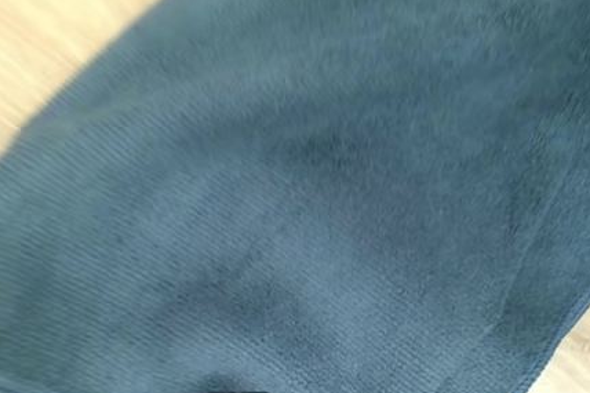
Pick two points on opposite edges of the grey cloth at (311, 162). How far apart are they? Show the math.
Real size ≈ 21.0 cm
Edge pixels: (155, 8), (531, 379)
Apparent size = √((531 − 155)² + (379 − 8)²) = 528 px
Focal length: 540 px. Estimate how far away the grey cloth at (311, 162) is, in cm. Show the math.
Distance = focal length × real size / apparent size = 540 × 21.0 / 528 = 21.5 cm
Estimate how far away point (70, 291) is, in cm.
18.8
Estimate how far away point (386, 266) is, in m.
0.20
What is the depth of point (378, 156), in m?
0.20
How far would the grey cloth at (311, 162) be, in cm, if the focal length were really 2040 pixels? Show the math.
Distance = focal length × real size / apparent size = 2040 × 21.0 / 528 = 81.1 cm
